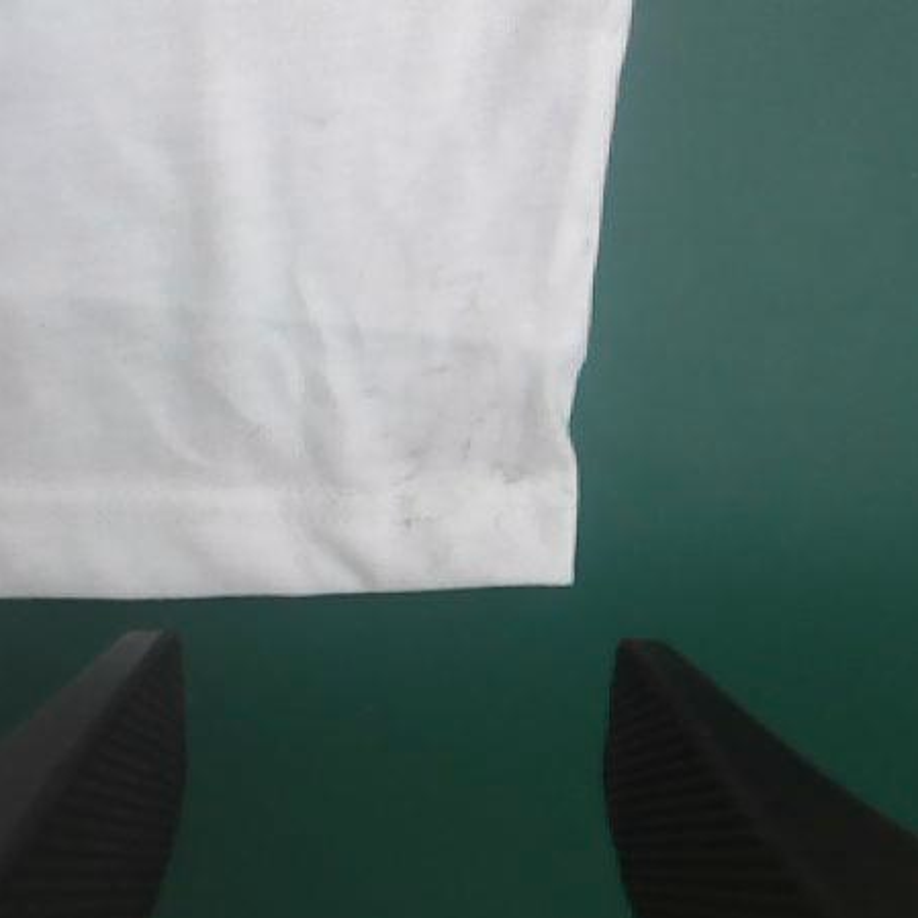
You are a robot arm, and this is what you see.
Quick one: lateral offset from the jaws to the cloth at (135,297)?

left 4.7cm

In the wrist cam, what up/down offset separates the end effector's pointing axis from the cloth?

up 3.3cm

